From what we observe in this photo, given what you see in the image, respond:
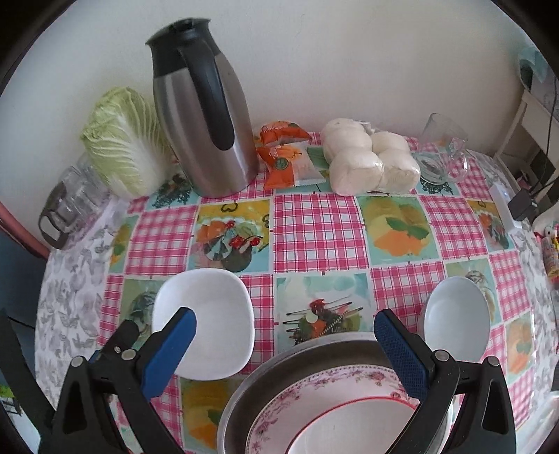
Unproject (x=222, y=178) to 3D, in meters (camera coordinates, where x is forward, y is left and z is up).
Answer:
(0.304, 0.092, 0.102)

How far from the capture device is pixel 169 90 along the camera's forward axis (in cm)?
17.8

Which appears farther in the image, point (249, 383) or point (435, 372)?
point (249, 383)

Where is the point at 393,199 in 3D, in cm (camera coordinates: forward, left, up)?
(30.5, -17.4, 7.3)

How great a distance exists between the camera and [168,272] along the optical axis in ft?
0.908

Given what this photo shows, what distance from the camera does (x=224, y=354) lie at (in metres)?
0.223

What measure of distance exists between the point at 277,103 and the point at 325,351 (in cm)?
43.6

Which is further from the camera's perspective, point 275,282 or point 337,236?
point 337,236

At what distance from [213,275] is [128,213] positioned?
0.936ft

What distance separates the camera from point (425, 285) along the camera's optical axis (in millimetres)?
243

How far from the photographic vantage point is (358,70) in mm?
295

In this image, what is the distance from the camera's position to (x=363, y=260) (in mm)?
267

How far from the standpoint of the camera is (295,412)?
160 mm

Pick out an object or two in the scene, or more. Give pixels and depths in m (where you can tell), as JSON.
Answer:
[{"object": "white round bowl", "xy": [456, 314], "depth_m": 0.194}, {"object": "flowered plate", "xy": [335, 412], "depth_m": 0.114}, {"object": "cabbage", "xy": [122, 143], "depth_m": 0.223}, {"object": "glass mug", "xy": [443, 146]}, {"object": "metal pan", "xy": [279, 370], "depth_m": 0.163}, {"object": "steel thermos jug", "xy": [202, 122]}]

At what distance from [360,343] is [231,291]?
136mm

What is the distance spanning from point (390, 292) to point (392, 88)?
0.410m

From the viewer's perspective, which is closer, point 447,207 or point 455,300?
point 455,300

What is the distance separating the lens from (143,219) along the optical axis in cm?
32.7
